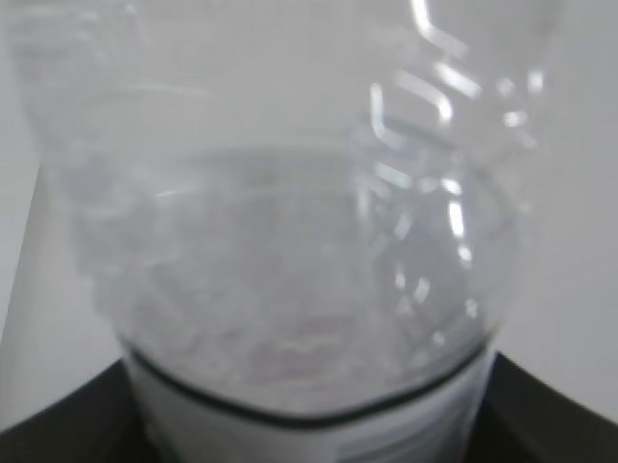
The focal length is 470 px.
| the point at (72, 420) depth from viewpoint | 2.7in |
| camera-to-point at (566, 415) distance | 2.7in |
| front-most of the point at (71, 313), the point at (587, 442) | the point at (587, 442) |
| real distance the point at (72, 420) to the point at (566, 415) | 2.8in |
| the point at (11, 307) / the point at (587, 442) distance | 15.8in |
